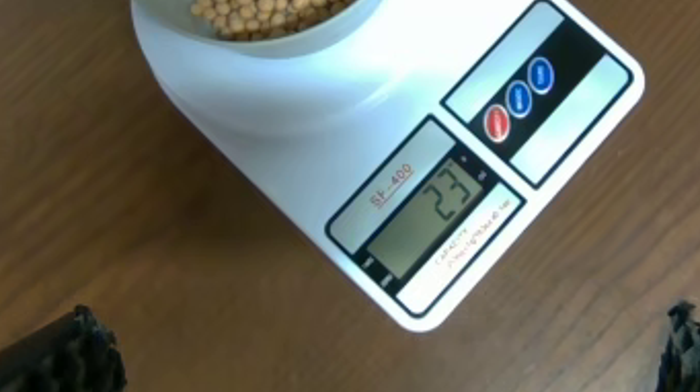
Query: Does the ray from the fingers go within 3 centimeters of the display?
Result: no
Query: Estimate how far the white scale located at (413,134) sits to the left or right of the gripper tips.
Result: 0.9 centimeters right
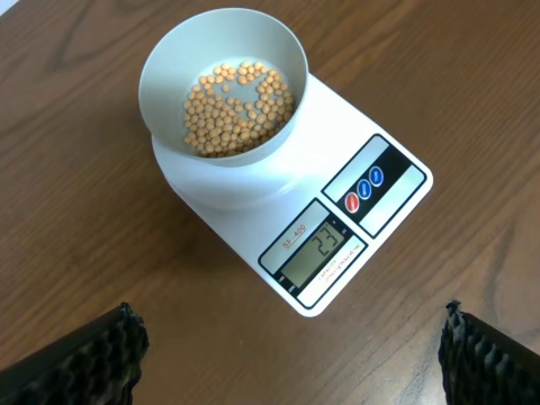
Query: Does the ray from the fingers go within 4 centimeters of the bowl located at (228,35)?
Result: no
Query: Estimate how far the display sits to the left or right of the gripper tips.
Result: 1.6 centimeters right
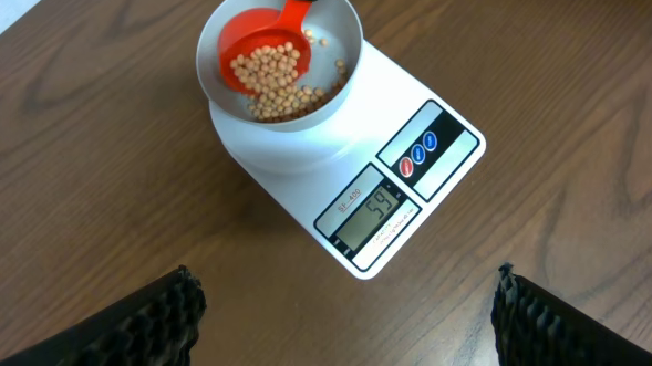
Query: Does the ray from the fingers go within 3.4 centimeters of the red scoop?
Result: no
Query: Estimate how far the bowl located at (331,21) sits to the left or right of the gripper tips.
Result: 1.5 centimeters left
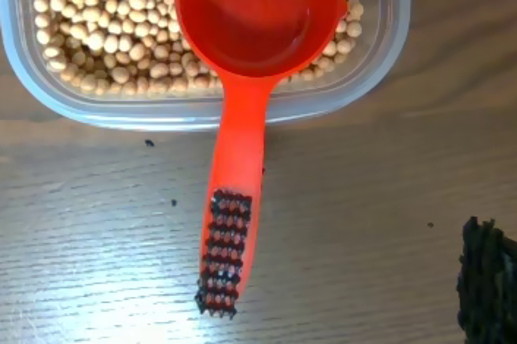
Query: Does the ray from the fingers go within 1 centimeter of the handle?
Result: no
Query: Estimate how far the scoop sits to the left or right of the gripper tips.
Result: 2.2 centimeters right
